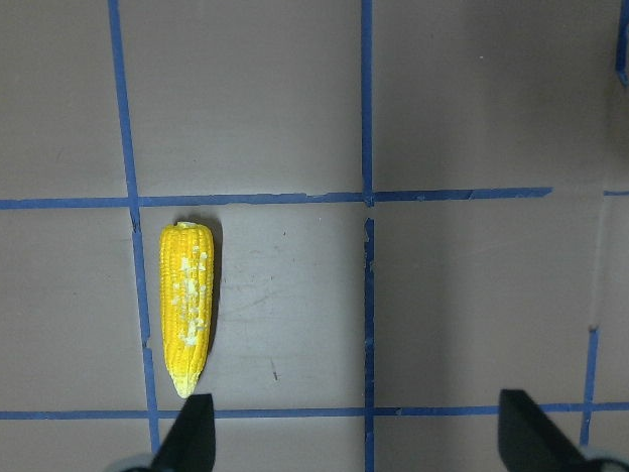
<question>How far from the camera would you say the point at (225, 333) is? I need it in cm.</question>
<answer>51 centimetres.</answer>
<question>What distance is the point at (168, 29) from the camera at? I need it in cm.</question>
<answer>45 centimetres.</answer>
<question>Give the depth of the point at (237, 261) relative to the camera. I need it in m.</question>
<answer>0.49 metres.</answer>
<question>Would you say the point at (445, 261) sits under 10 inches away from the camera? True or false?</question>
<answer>False.</answer>
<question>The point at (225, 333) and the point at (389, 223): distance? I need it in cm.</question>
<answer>21 centimetres.</answer>
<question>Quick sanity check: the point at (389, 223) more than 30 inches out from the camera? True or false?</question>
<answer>False.</answer>
